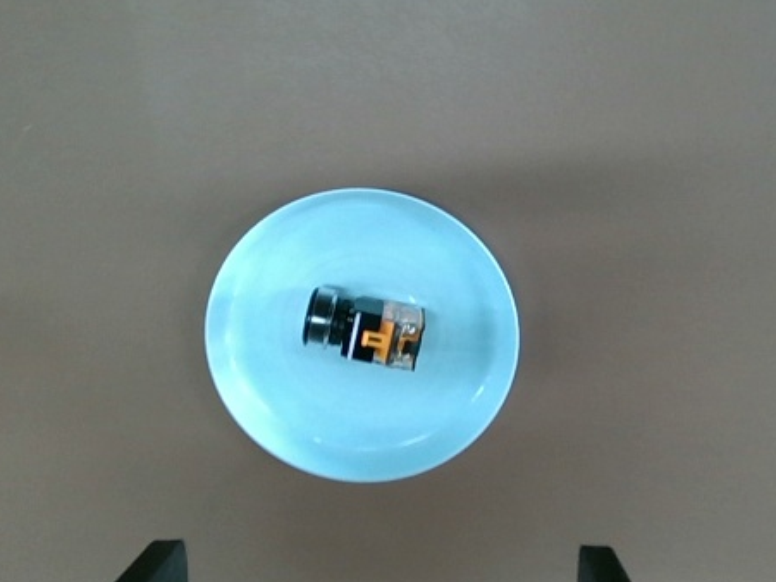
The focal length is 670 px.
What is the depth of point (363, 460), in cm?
42.8
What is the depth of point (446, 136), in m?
0.374
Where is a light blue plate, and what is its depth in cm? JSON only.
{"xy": [338, 419], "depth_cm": 42.5}
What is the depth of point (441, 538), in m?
0.459
